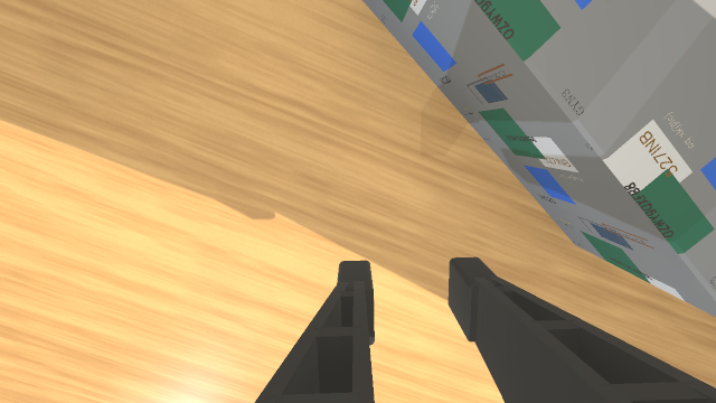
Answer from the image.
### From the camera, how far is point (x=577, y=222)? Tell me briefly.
Depth: 112 millimetres.

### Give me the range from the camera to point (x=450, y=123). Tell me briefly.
The camera is 126 millimetres from point (x=450, y=123).

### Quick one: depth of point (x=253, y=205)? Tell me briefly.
132 millimetres, roughly.

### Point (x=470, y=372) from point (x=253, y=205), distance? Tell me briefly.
Best guess: 120 millimetres.

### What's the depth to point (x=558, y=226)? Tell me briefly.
About 135 millimetres.

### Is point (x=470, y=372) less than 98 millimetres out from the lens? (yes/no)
no

